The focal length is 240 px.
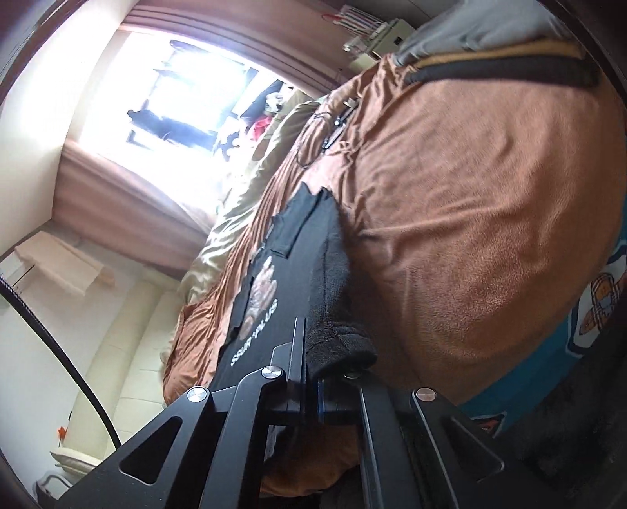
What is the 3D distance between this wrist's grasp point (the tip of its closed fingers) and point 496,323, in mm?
126

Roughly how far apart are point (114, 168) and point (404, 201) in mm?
2053

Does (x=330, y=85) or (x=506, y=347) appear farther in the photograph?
(x=330, y=85)

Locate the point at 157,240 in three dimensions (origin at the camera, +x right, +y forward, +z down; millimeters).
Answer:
(-1258, 1743, -205)

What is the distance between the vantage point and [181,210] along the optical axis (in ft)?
5.29

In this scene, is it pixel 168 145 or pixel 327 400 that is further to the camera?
pixel 168 145

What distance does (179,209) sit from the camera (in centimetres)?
160.8

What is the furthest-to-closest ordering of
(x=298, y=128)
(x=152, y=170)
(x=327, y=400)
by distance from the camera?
(x=152, y=170) → (x=298, y=128) → (x=327, y=400)

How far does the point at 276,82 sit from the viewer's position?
1.51 meters

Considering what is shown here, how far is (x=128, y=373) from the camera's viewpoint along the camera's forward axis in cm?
111.1

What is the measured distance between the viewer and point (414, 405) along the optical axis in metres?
0.07

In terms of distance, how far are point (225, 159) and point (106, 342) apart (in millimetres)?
1795

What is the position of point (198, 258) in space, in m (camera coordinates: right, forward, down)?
(-0.755, 1.554, -0.047)

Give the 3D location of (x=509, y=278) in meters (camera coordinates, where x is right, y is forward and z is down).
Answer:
(0.137, 0.128, 0.009)

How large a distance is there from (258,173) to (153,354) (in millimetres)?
1346

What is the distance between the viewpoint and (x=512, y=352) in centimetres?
11.8

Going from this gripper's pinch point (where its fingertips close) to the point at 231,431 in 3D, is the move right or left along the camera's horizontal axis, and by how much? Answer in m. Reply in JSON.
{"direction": "left", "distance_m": 0.023}

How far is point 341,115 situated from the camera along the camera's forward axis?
638 mm

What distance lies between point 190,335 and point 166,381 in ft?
1.01

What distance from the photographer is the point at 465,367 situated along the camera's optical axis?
0.14 meters

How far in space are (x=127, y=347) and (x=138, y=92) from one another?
7.511ft

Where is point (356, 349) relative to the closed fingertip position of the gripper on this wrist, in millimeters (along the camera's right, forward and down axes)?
(16, -41, -5)

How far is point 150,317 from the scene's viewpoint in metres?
1.58

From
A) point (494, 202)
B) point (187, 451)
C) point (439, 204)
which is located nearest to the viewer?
point (187, 451)

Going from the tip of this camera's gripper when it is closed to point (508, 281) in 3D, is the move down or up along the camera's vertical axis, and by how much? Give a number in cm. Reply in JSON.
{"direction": "up", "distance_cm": 2.5}

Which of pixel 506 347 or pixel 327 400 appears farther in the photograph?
pixel 506 347

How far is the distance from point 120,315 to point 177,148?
4.737 ft
